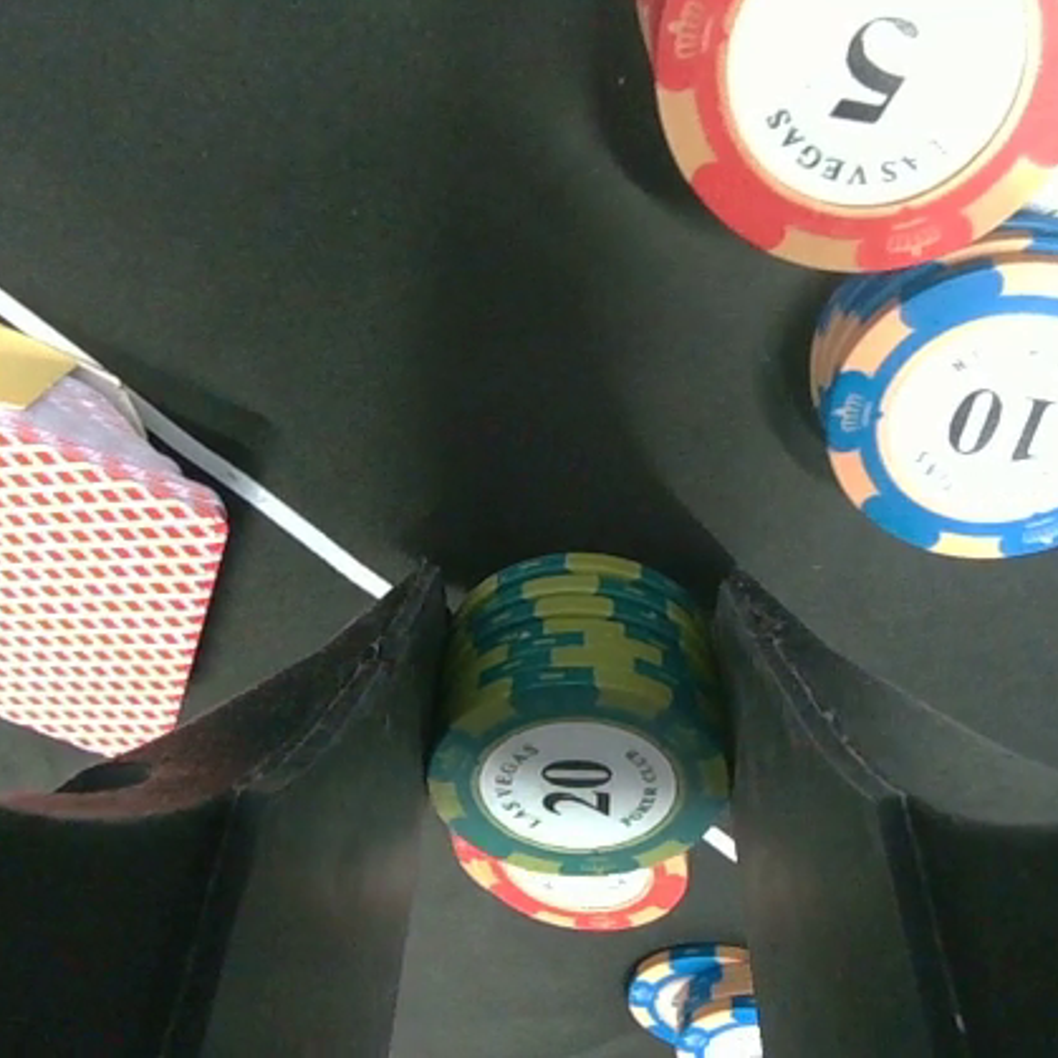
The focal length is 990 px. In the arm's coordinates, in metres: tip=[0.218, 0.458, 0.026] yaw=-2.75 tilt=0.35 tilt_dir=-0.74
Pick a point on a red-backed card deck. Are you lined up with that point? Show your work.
Red-backed card deck: pixel (21, 529)
Spot straight below the gripper: (580, 593)
Offset right in the image ≈ -0.078 m
Offset up in the image ≈ 0.014 m
Image right, in the arm's axes = (cos(yaw), sin(yaw)) = (cos(-2.75), sin(-2.75)) = (-0.924, -0.382)
Image up, in the arm's axes = (-sin(yaw), cos(yaw)) = (0.382, -0.924)
Move = offset right × image right + offset up × image up = -0.078 × (-0.924, -0.382) + 0.014 × (0.382, -0.924) = (0.077, 0.017) m
New position = tip + move = (0.218, 0.458) + (0.077, 0.017) = (0.295, 0.475) m
Length of the move = √(0.077² + 0.017²) = 0.079 m
Lined up (within 0.02 m)? 0.079 ≥ 0.02, so no
